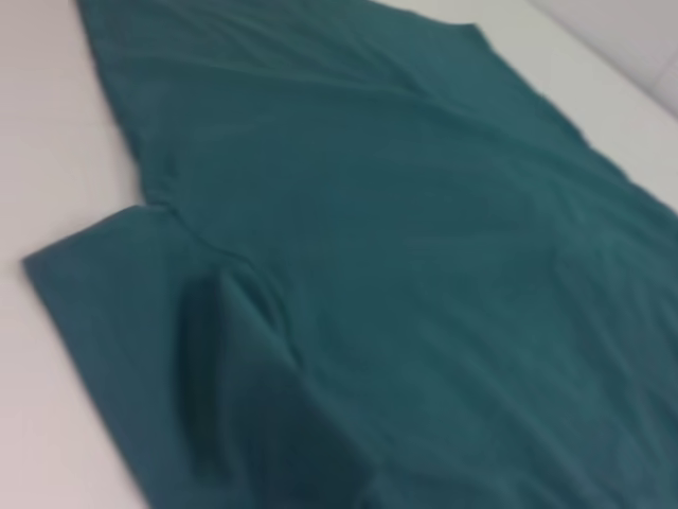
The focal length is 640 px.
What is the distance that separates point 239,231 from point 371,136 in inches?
7.51

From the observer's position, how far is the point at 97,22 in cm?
47.0

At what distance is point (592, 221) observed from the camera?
0.554 meters

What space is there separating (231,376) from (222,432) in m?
0.025

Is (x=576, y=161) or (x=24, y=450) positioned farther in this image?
(x=576, y=161)

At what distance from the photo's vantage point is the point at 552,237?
1.656ft

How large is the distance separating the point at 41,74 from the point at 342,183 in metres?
0.200

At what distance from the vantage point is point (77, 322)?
27.7cm

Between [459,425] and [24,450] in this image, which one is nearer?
[24,450]

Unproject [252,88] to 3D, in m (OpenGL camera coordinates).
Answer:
(-0.060, 0.129, -0.491)

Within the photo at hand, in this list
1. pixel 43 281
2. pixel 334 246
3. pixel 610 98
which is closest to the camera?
pixel 43 281

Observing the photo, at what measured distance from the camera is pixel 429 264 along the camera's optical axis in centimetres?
41.1

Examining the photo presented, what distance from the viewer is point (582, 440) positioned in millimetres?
343

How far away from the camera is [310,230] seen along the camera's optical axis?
38.8cm

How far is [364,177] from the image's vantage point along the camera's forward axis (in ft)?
1.516

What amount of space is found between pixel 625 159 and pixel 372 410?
1.769ft

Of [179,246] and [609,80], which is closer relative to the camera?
[179,246]

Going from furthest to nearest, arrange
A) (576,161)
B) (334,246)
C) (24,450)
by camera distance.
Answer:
(576,161) > (334,246) > (24,450)

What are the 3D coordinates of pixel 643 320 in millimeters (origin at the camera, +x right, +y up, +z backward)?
(218, -44, -458)

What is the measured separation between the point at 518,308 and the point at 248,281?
182mm

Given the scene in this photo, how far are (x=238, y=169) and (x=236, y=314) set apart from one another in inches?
5.29

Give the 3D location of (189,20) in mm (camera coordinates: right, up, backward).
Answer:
(-117, 194, -530)

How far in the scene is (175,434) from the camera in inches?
10.12
